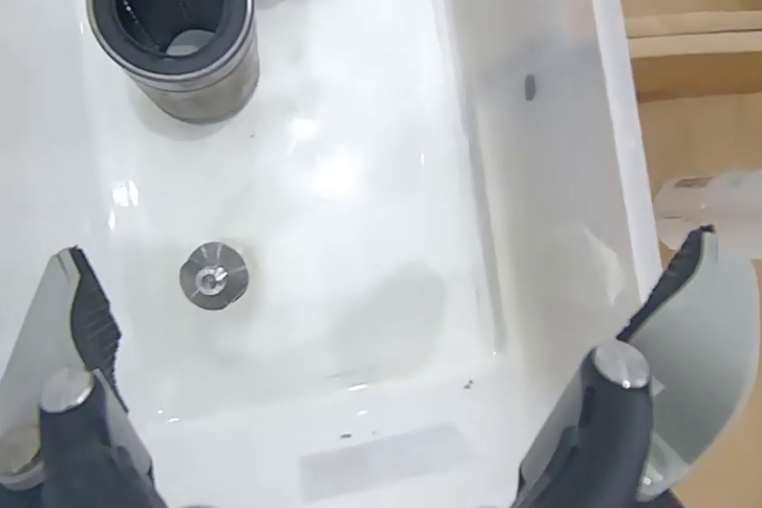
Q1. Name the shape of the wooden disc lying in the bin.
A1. It's round, but metallic rather than wooden.

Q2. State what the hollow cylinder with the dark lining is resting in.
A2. The hollow cylinder is resting in the white bin.

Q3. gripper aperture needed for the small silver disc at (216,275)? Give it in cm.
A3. 2.5 cm

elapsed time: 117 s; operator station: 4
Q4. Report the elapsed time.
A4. 117 seconds

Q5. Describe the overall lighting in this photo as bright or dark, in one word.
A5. Bright

